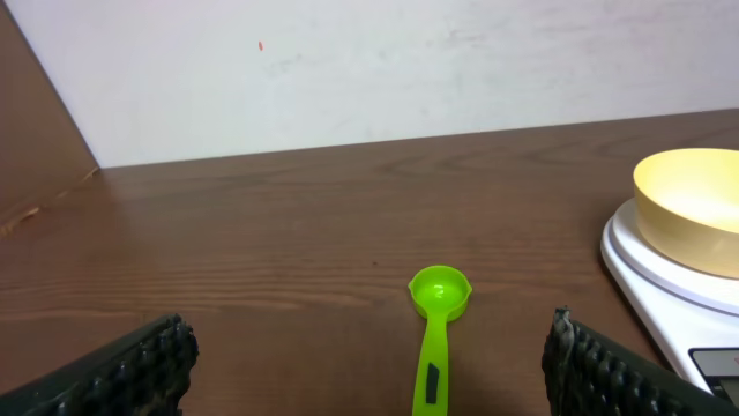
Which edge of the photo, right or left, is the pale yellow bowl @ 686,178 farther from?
Left
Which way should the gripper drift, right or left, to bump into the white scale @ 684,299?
Right
